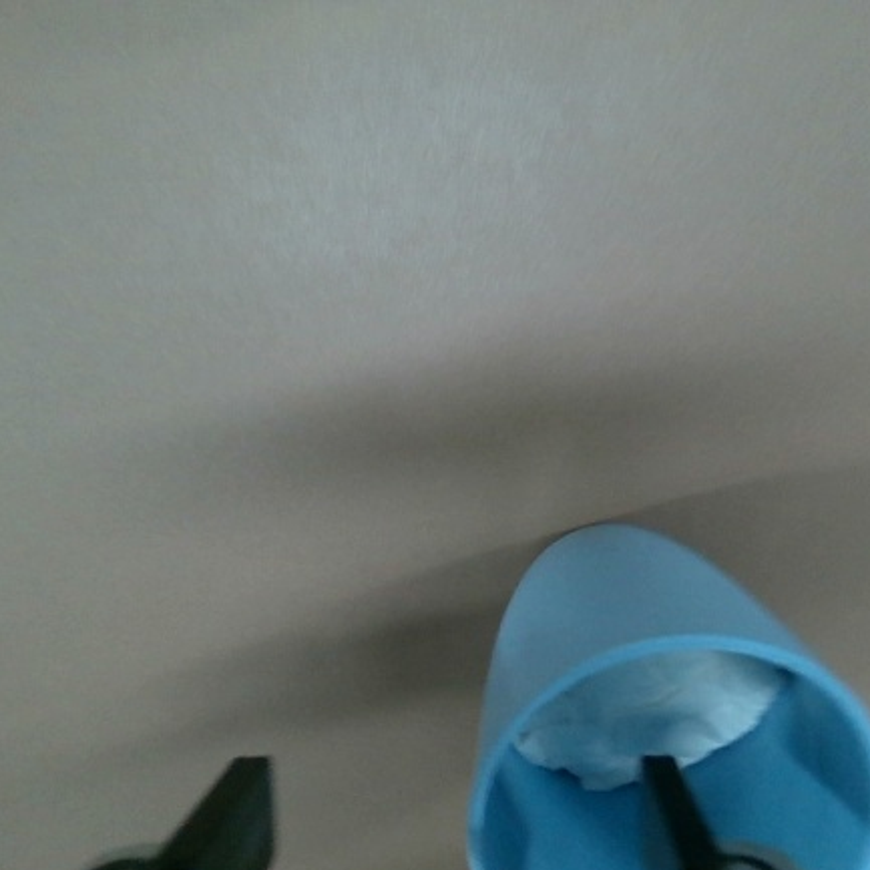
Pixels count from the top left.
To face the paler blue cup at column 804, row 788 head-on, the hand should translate 7.9 centimeters to the right and 0.8 centimeters down.
